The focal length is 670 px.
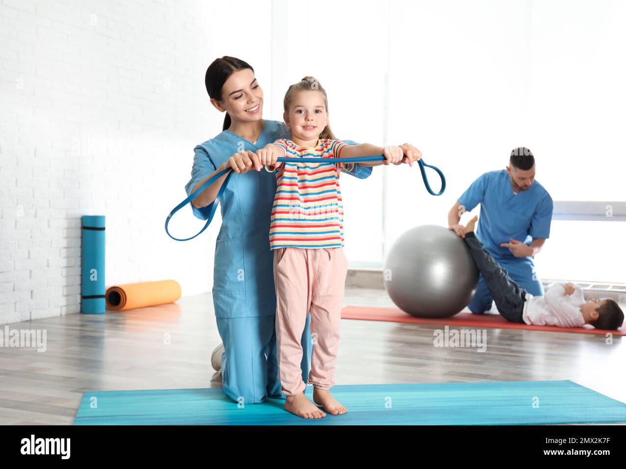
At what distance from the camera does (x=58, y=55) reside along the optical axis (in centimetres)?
453

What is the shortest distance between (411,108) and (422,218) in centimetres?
107

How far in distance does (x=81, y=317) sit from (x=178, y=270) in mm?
1388

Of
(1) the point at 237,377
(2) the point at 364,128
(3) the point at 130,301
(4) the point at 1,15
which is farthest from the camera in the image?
(2) the point at 364,128

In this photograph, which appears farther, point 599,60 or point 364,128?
point 364,128

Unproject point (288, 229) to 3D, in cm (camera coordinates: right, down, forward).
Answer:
(-8, -2, 217)

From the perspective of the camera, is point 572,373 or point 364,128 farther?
point 364,128

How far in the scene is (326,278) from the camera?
221cm

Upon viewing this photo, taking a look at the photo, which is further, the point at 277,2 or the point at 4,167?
the point at 277,2

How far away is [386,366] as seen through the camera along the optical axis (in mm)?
3085

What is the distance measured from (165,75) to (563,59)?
11.2 ft

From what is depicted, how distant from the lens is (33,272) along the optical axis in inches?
173

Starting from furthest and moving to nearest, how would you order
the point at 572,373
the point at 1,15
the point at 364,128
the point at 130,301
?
the point at 364,128 > the point at 130,301 > the point at 1,15 > the point at 572,373

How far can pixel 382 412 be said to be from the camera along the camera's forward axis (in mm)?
2226

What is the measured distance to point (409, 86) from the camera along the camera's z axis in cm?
649

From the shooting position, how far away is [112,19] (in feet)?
16.3

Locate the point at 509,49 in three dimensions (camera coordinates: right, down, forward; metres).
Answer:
(1.77, -1.67, 6.04)

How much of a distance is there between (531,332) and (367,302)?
5.55 ft

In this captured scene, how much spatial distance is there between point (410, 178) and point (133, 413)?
4.70 meters

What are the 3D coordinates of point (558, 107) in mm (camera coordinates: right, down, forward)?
(2151, -1114, 5852)

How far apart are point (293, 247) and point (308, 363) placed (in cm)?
50

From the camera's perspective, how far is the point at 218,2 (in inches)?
245

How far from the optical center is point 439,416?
7.17 ft
